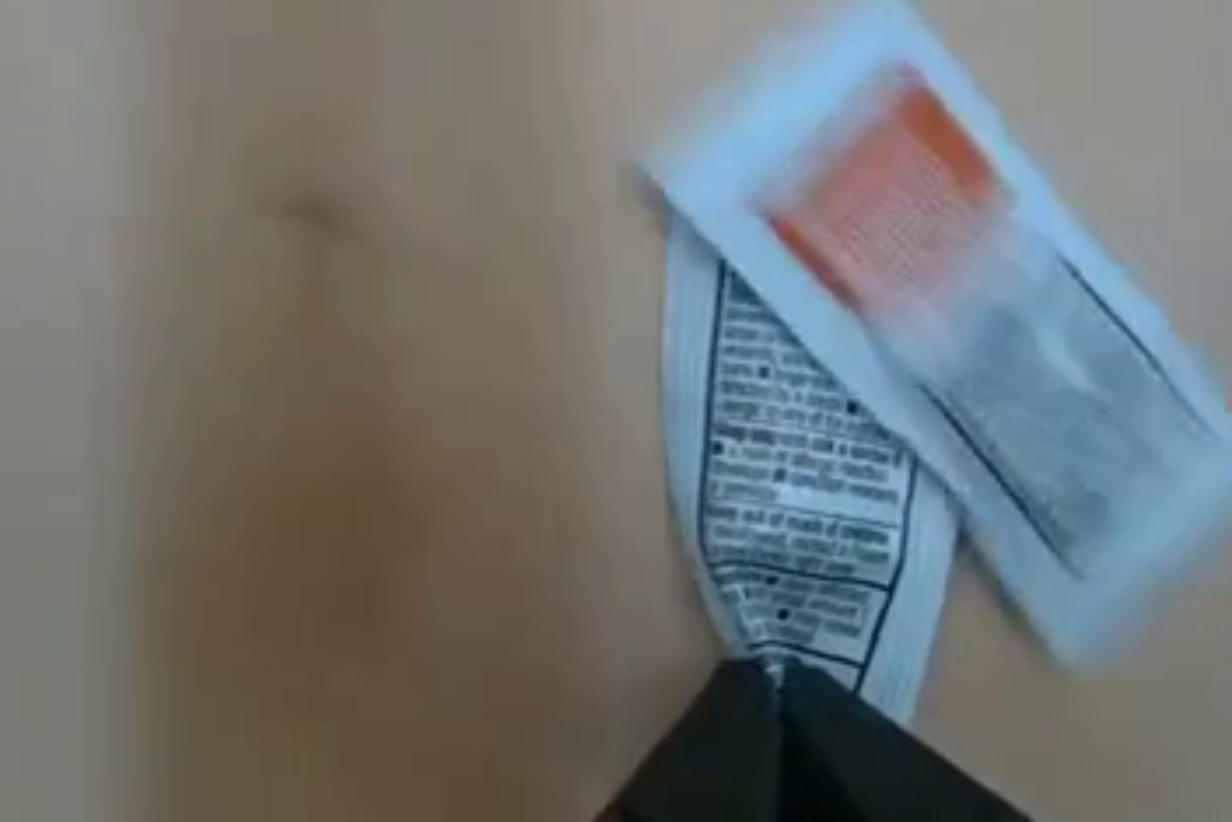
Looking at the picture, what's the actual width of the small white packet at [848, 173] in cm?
2.8 cm
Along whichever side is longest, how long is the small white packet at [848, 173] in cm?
6.5 cm
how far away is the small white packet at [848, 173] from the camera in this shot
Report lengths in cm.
10.8 cm
